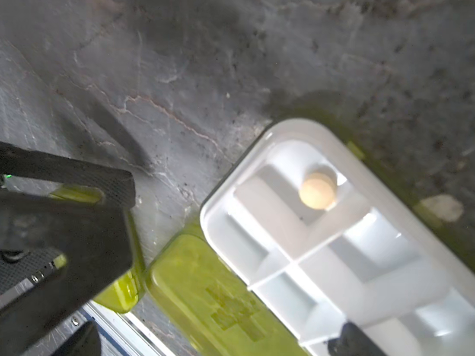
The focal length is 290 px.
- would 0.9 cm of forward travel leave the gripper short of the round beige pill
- Yes.
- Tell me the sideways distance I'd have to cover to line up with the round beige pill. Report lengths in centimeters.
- About 3.0 cm to the right.
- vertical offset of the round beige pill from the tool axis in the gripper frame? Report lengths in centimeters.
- That's 4.0 cm up, gripper frame.
